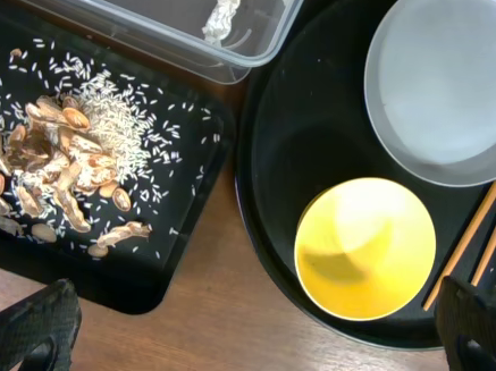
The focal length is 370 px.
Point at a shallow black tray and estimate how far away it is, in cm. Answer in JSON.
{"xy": [122, 280], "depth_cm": 32.4}
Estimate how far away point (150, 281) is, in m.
0.327
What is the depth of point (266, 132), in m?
0.329
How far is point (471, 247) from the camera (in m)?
0.362
